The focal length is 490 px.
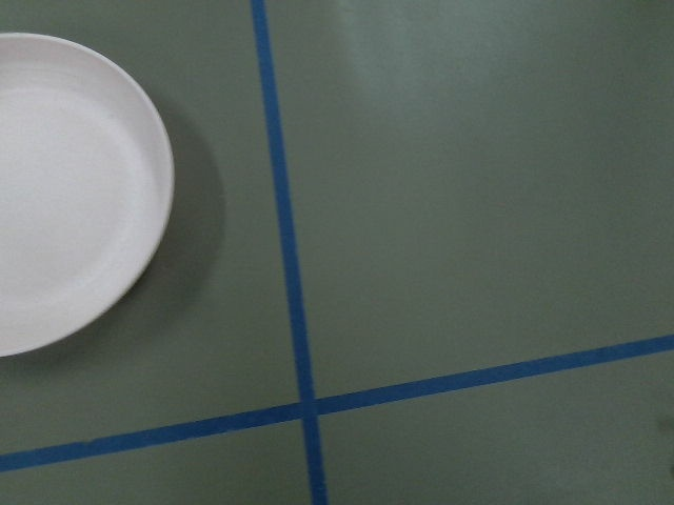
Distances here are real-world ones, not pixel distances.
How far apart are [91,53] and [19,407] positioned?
21.4 cm

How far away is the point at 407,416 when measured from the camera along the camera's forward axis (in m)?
0.297

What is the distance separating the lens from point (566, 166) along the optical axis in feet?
1.070

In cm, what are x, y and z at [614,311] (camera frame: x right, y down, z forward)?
(17.9, 3.7, 31.5)

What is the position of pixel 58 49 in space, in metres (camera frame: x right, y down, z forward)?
(-0.169, -0.124, 0.295)

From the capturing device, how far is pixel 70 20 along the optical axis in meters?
0.320

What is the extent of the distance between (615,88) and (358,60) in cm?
18.0

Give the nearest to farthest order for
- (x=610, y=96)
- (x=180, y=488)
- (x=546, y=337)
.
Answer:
(x=180, y=488), (x=546, y=337), (x=610, y=96)

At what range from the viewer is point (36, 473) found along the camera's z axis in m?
0.282

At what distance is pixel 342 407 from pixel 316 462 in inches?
1.38

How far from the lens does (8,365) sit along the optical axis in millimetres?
286

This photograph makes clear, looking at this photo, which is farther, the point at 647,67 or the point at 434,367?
the point at 647,67

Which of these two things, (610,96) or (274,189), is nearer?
(274,189)

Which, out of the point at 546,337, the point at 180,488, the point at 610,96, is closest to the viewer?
the point at 180,488

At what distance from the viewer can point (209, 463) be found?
0.952 feet

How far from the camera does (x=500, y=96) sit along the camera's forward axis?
12.98 inches

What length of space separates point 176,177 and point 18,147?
9.5cm

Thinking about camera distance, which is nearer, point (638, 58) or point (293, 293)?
point (293, 293)

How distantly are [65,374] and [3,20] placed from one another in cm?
23.2

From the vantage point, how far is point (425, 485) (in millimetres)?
290

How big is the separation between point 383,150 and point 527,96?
10.7cm

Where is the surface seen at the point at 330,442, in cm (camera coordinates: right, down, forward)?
(-0.4, 11.3, 29.5)

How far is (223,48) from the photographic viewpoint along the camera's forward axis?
1.055 ft
